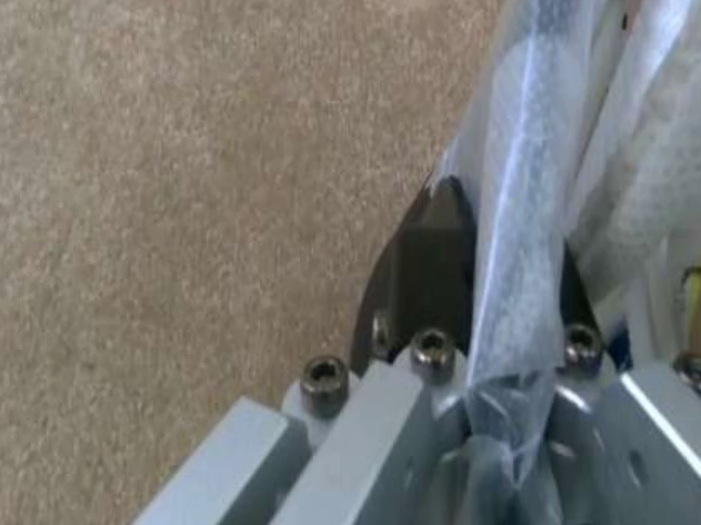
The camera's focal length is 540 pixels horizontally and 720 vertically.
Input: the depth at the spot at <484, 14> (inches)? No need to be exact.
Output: I'd estimate 17 inches.
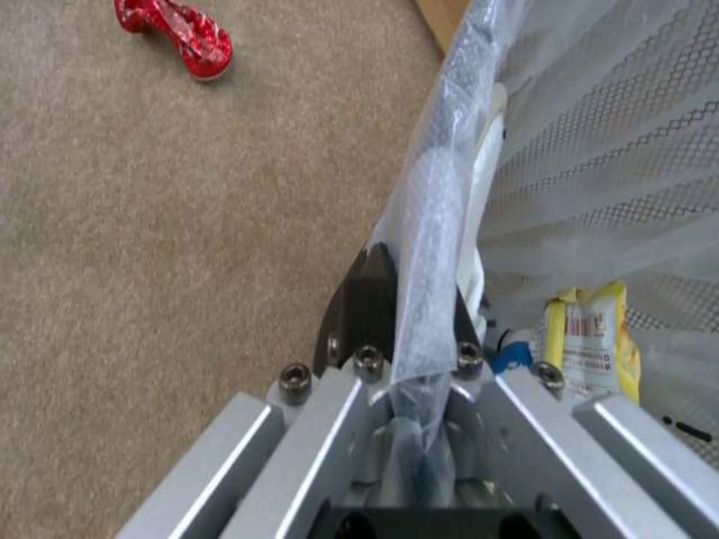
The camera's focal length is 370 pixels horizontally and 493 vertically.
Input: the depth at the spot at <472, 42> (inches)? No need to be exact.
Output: I'd estimate 5 inches.
